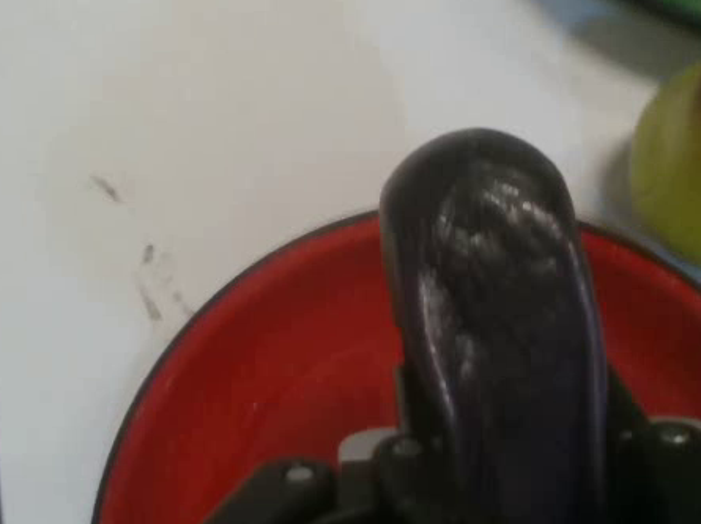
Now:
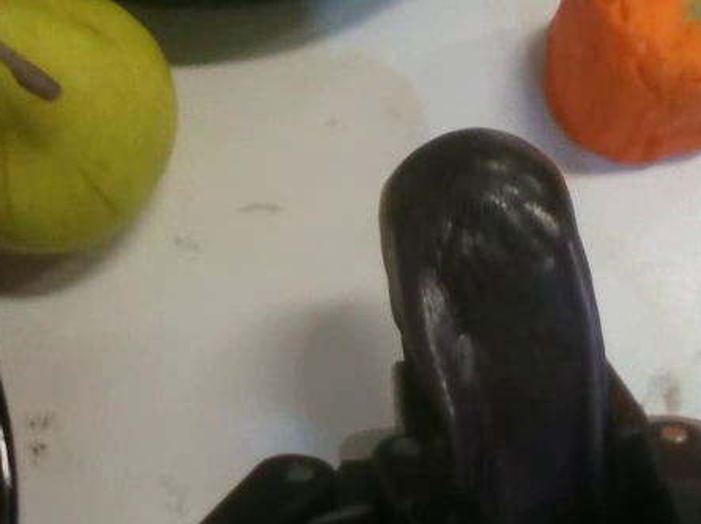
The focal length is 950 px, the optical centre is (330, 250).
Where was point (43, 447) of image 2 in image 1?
out of view
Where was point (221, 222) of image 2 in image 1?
out of view
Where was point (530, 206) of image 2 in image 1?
moved
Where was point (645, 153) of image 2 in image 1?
out of view
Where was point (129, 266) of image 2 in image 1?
out of view
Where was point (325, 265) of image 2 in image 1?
out of view
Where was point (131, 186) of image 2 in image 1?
out of view
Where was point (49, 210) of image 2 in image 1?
out of view
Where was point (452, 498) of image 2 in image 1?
on the gripper
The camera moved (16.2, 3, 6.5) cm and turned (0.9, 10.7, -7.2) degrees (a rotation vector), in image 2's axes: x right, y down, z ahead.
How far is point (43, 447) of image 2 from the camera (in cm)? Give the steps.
In image 1: out of view, so can't triangulate
Estimated depth ≈ 26.8 cm
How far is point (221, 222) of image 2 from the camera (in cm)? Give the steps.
In image 1: out of view, so can't triangulate
Estimated depth ≈ 28.5 cm
